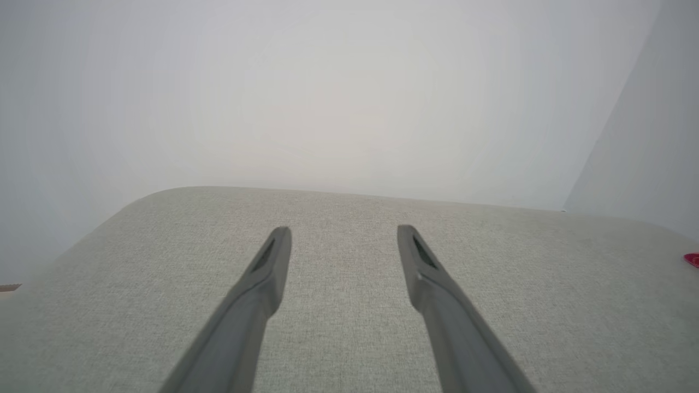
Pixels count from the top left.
Q1. Using depth, how far is the surface at [491, 64] from the surface at [473, 75]? No need to be exact.
A1. 4 cm

Q2. Is the surface at [360, 270] at less than 60 cm from the camera?
A2. Yes

Q3. Which of these two is further from the camera: the surface at [211, 257], the surface at [373, 224]?
A3. The surface at [373, 224]

